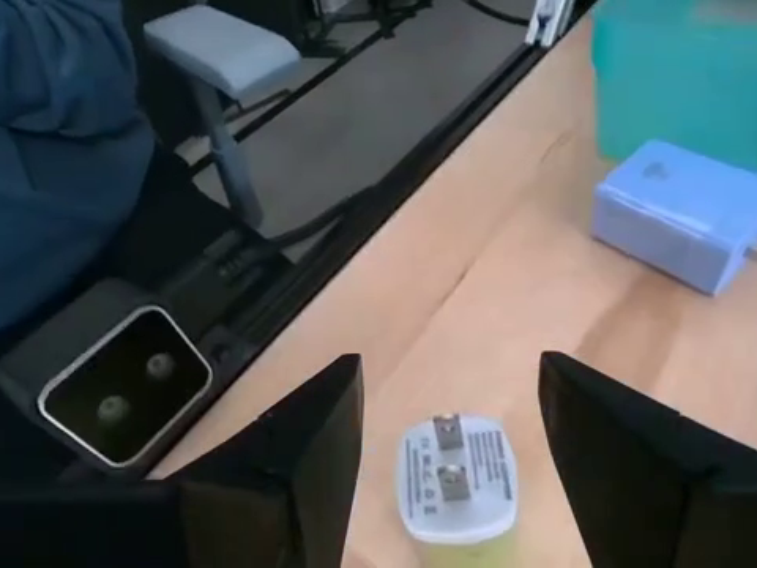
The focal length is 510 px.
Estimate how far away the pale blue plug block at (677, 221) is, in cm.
20.5
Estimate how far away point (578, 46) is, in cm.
33.6
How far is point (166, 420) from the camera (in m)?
0.173
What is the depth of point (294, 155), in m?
1.711
